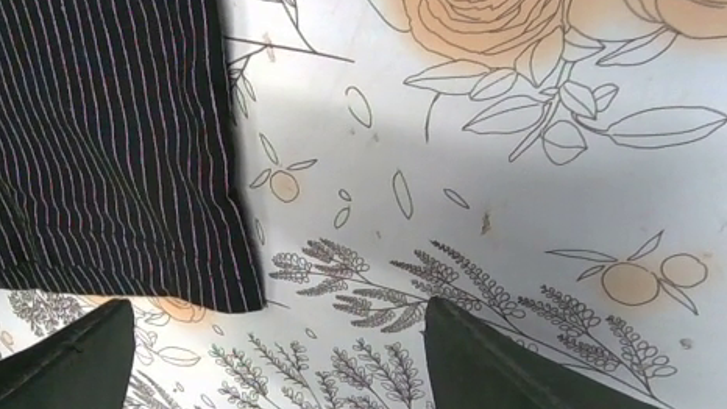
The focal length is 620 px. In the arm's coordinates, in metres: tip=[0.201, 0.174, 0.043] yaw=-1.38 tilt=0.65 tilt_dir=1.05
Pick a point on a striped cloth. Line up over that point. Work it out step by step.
Striped cloth: pixel (8, 78)
Where the gripper would land: (336, 256)
Error right in the image ~ -0.118 m
Error up in the image ~ 0.038 m
Image right, in the arm's axes = (cos(yaw), sin(yaw)) = (cos(-1.38), sin(-1.38)) = (0.190, -0.982)
Image up, in the arm's axes = (-sin(yaw), cos(yaw)) = (0.982, 0.190)
Move = error right * image right + error up * image up = -0.118 * (0.190, -0.982) + 0.038 * (0.982, 0.190) = (0.015, 0.123) m
Goal = tip + move = (0.201, 0.174) + (0.015, 0.123) = (0.216, 0.297) m
Length of the move = sqrt(0.015**2 + 0.123**2) = 0.124 m
Lined up before moving (within 0.02 m)? 0.124 >= 0.02, so no
